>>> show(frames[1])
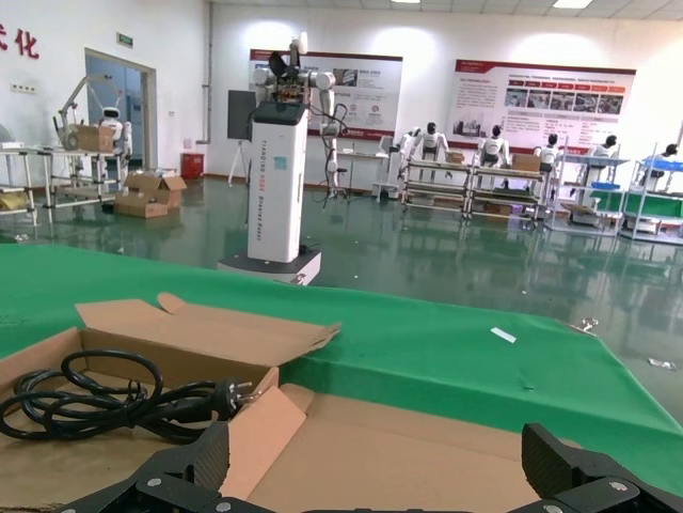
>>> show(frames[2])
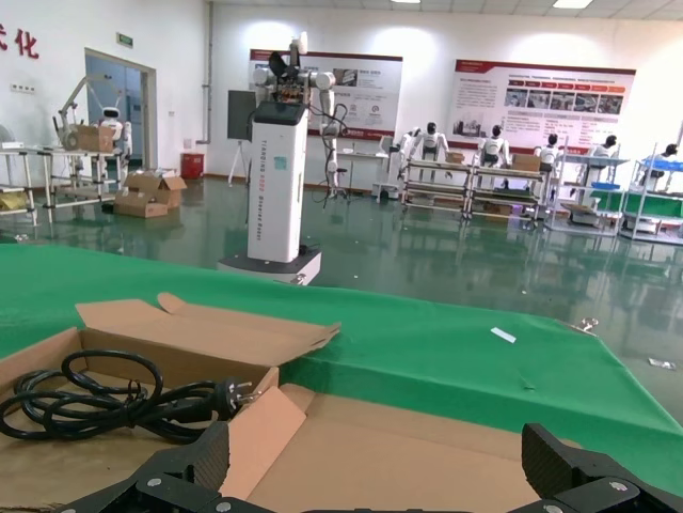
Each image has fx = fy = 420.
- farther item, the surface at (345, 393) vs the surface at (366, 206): surface at (366, 206)
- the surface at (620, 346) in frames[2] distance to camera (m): 2.5
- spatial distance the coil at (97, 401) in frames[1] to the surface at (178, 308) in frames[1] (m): 0.3
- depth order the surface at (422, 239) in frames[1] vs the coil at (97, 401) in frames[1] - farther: surface at (422, 239) in frames[1]
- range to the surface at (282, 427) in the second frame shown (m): 0.4
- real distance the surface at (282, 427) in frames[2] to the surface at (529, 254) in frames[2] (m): 4.5
